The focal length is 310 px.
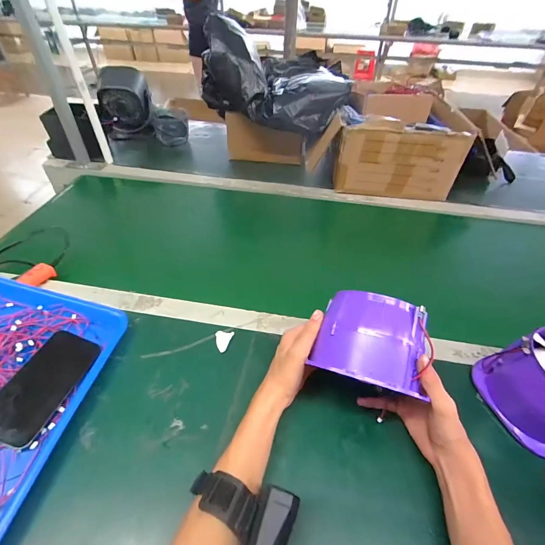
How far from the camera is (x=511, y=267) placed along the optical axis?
0.947 m

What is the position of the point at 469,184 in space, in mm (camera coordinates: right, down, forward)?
(615, -273, 959)

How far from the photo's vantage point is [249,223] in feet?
3.429

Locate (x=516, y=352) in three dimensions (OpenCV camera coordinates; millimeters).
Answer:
(306, 100, 386)

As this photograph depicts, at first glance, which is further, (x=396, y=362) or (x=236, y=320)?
(x=236, y=320)

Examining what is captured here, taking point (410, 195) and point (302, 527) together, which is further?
point (410, 195)

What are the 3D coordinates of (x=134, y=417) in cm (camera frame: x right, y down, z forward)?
(-18.2, 19.2, 40.6)

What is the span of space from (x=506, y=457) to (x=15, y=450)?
1.963ft

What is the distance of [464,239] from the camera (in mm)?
923

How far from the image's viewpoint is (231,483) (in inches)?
11.80

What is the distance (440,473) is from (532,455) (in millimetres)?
140

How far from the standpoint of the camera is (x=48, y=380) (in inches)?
15.94

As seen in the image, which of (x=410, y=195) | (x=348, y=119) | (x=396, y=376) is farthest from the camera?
(x=410, y=195)

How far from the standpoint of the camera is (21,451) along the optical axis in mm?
357

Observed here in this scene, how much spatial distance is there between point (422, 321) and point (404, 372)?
0.213ft

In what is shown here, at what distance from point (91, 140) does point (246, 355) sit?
2.502 feet

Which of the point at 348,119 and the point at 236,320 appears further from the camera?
the point at 348,119

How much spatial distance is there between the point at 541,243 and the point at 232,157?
930mm

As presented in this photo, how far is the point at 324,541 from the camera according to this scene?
323mm

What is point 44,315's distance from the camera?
0.465m

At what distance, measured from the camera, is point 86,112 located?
788mm

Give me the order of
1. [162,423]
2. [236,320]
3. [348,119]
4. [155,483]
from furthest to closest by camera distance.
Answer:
[348,119] → [236,320] → [162,423] → [155,483]

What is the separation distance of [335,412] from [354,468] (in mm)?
64
